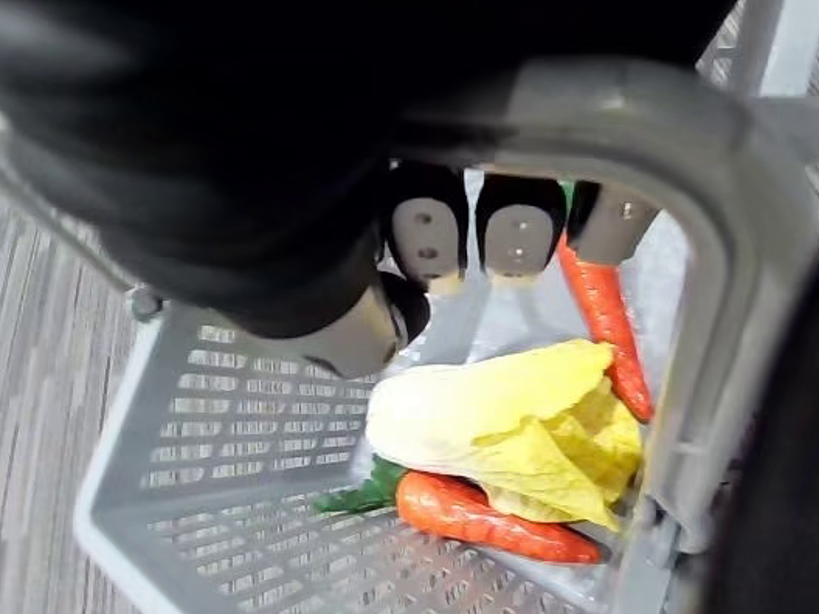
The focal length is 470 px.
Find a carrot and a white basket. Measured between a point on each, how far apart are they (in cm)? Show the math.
Carrot: at (439, 506), depth: about 31.7 cm
White basket: at (222, 441), depth: about 29.7 cm
Gap across the image: about 14.7 cm
Depth gap = 31.7 - 29.7 = 2.0 cm
Total distance = sqrt(gap across the image^2 + depth gap^2) = sqrt(14.7^2 + 2.0^2) = 14.8 cm
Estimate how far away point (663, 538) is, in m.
0.17
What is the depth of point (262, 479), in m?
0.33
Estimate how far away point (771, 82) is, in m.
0.14
